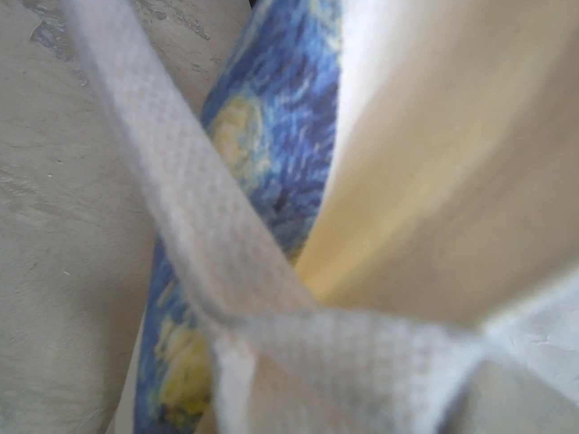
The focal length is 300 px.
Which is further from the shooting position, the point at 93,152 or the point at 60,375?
the point at 93,152

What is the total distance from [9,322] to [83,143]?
0.314ft

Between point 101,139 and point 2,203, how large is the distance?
59 mm

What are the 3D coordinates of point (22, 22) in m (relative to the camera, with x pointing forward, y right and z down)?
(0.173, -0.159, -0.108)

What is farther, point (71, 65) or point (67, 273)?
point (71, 65)

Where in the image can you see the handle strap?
(184, 178)

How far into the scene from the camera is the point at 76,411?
0.461 ft

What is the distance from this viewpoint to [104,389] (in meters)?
0.149

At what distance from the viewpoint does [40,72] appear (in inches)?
6.75

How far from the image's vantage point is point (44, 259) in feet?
0.488

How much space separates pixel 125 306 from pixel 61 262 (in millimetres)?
39

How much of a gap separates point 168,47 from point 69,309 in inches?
7.28

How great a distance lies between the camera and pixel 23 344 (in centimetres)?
13.6

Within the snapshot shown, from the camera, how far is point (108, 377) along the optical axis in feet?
0.496

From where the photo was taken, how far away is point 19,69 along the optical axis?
16.6 centimetres

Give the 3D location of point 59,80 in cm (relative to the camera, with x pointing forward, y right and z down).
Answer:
(17.6, -13.8, -7.7)

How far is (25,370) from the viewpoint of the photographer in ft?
0.439

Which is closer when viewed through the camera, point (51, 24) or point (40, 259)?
point (40, 259)
